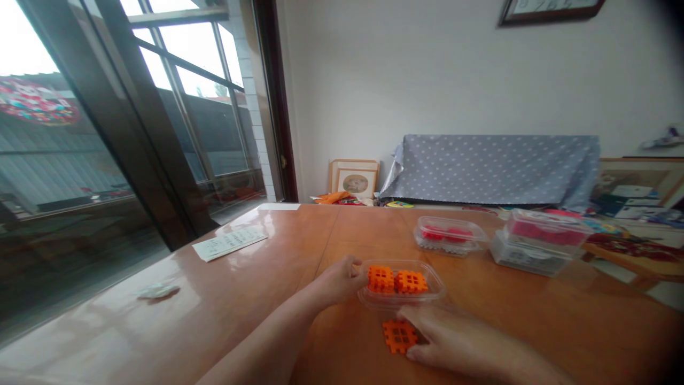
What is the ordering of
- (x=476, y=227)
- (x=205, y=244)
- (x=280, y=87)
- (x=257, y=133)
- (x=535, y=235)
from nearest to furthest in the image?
(x=535, y=235), (x=476, y=227), (x=205, y=244), (x=280, y=87), (x=257, y=133)

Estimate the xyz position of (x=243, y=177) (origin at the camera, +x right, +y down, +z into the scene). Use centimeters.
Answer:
(-116.3, -30.6, 197.4)

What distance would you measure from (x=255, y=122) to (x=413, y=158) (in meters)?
1.304

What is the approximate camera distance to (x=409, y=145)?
1290 mm

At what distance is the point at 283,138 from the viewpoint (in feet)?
4.450

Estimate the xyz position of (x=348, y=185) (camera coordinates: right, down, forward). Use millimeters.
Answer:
(46, -155, 1728)

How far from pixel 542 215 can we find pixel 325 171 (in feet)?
4.954

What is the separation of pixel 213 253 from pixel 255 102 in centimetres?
142.3

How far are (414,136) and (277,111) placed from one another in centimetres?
105.0

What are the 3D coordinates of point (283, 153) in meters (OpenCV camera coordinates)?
(-0.503, -0.485, 1.421)

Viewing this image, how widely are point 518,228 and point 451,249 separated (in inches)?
6.94

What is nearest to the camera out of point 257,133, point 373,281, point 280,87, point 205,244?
point 373,281

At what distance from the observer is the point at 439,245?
1.722 feet

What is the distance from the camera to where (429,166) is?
135.8 centimetres

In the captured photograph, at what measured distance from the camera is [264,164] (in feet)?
5.052

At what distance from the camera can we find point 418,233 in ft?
1.707

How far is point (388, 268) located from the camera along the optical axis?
0.398 m

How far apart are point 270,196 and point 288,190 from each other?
0.245m

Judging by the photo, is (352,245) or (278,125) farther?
(278,125)

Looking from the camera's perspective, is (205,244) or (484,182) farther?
(484,182)

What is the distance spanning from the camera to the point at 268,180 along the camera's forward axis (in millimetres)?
1633

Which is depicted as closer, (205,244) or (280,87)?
(205,244)

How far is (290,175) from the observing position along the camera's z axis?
158.2cm
